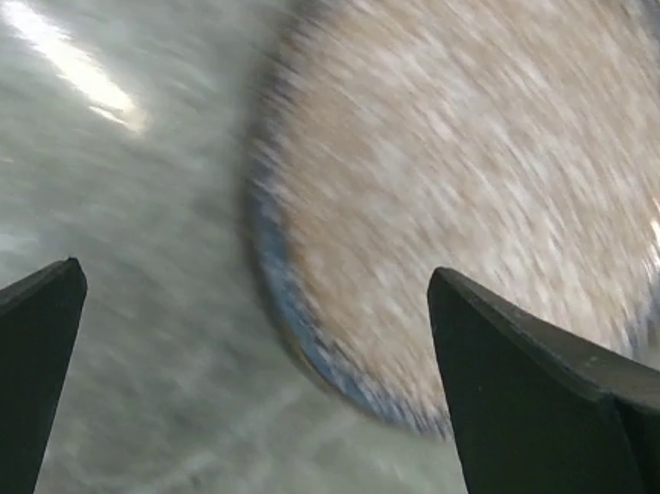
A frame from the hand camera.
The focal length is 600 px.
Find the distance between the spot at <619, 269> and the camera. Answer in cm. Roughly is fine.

36

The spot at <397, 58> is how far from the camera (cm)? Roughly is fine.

29

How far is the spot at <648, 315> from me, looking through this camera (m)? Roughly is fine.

0.36

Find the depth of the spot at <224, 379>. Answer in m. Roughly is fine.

0.28

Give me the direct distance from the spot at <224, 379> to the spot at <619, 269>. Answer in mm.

240

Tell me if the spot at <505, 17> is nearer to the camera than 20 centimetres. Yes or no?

no

